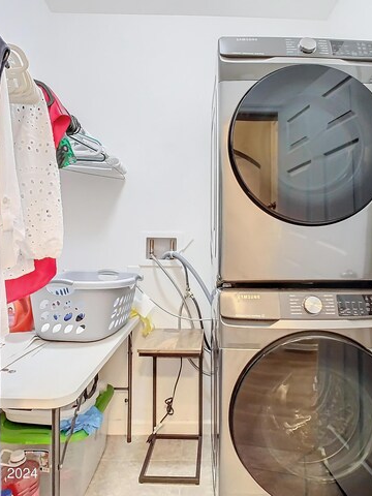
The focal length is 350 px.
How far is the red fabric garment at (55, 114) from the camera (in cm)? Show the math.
Endpoints: (38, 81), (57, 148)
Real size ≈ 21.8 cm
Size in the image = √((57 − 38)² + (148 − 81)²) = 70 px
Depth = focal length × real size ÷ size in the image = 350 × 21.8 ÷ 70 = 109.0 cm
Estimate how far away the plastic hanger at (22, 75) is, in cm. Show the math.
Endpoints: (16, 45), (25, 104)
Real size ≈ 14.6 cm
Size in the image = √((25 − 16)² + (104 − 45)²) = 60 px
Depth = focal length × real size ÷ size in the image = 350 × 14.6 ÷ 60 = 85.2 cm
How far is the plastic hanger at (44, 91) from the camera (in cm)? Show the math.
Endpoints: (34, 79), (50, 106)
Real size ≈ 9.7 cm
Size in the image = √((50 − 34)² + (106 − 79)²) = 31 px
Depth = focal length × real size ÷ size in the image = 350 × 9.7 ÷ 31 = 109.5 cm
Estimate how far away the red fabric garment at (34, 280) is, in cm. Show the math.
Endpoints: (6, 297), (56, 262)
Real size ≈ 17.8 cm
Size in the image = √((56 − 6)² + (297 − 262)²) = 61 px
Depth = focal length × real size ÷ size in the image = 350 × 17.8 ÷ 61 = 102.1 cm
